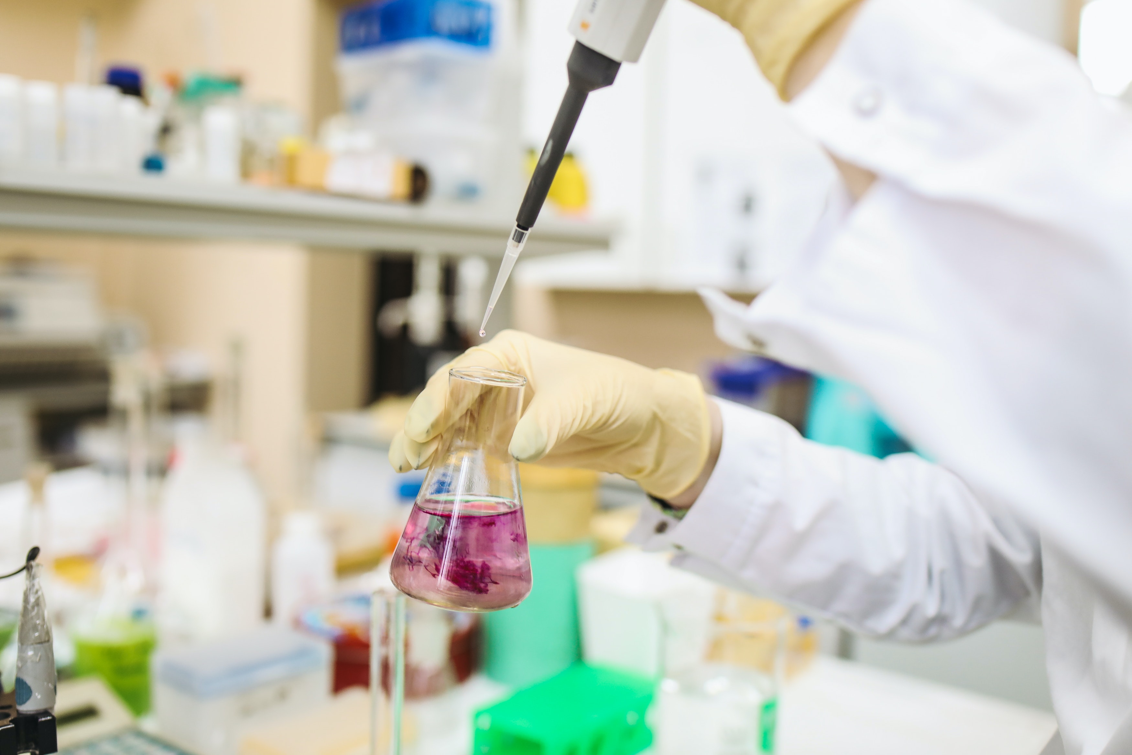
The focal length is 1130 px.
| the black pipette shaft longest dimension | 4.2 in |
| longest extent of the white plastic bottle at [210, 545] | 7.3 in |
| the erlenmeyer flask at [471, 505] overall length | 5.3 in |
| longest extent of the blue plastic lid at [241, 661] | 5.2 in |
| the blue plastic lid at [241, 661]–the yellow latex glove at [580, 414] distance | 14.6 in |
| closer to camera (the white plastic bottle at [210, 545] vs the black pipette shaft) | the black pipette shaft |
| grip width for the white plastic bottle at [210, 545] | 3.4 in |
